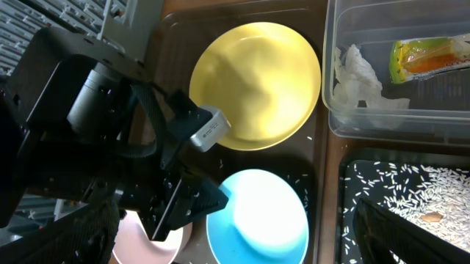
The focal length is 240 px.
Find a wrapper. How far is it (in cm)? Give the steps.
Pixel: (430, 59)
Edges: (428, 38), (431, 72)
Span in pixels = sqrt((431 - 428)**2 + (72 - 38)**2) = 34 px
Physical span ~ 3.9 cm
Depth = focal length * physical span / span in pixels = 240 * 3.9 / 34 = 27.5 cm
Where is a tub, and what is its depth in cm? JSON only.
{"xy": [411, 139], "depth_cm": 26.0}
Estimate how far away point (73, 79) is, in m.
0.14
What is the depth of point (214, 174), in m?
0.34
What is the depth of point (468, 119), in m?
0.19
